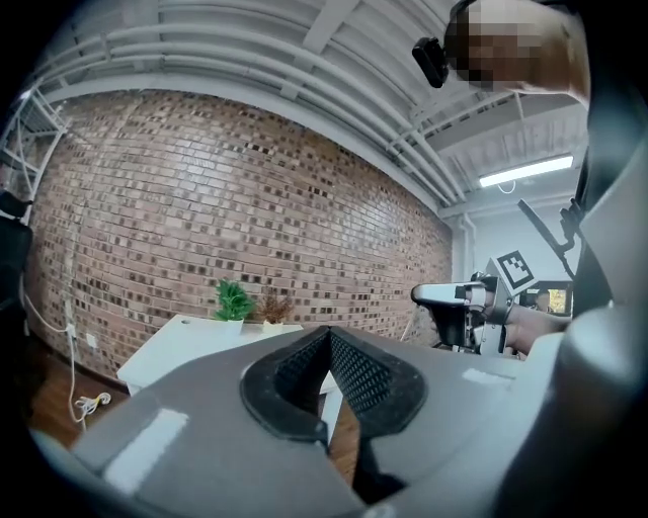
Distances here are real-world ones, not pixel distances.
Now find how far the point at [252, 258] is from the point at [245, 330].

431 millimeters or so.

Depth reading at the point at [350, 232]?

The camera is 1286 millimeters from the point at [350, 232].

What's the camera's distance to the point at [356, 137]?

1403 millimeters from the camera.

